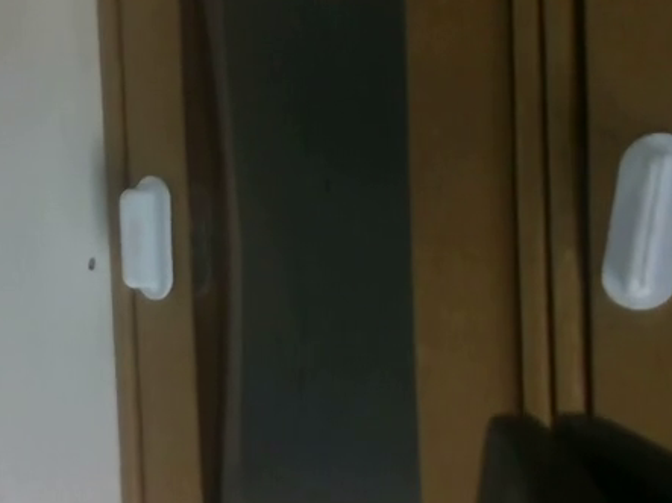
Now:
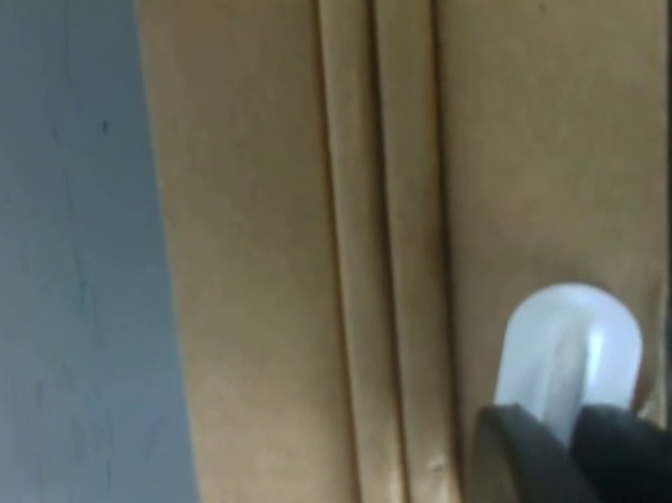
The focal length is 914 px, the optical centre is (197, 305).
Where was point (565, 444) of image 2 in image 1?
on the gripper
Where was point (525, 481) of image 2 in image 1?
on the gripper
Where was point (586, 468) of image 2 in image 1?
on the gripper
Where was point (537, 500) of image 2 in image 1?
on the gripper
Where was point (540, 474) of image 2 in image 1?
on the gripper
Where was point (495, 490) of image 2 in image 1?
on the gripper
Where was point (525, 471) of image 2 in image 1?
on the gripper
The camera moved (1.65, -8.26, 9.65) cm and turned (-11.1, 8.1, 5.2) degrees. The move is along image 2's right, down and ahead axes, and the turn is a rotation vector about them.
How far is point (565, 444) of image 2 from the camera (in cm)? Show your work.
Same point in image 1: it moves with the camera, so can't triangulate
Estimated depth ≈ 10.9 cm
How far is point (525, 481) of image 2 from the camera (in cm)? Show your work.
Same point in image 1: it moves with the camera, so can't triangulate
Estimated depth ≈ 9.5 cm
